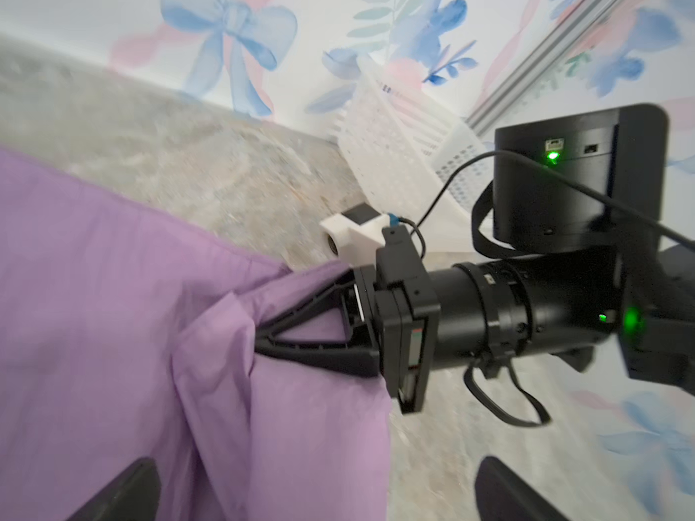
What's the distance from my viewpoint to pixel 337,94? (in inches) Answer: 18.7 inches
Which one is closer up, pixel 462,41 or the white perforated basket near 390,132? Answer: The white perforated basket near 390,132
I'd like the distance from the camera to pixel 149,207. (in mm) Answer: 233 millimeters
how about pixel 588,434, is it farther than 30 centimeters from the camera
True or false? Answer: True
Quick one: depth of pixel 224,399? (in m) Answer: 0.182 meters
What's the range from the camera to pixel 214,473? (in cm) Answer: 16.2 centimeters
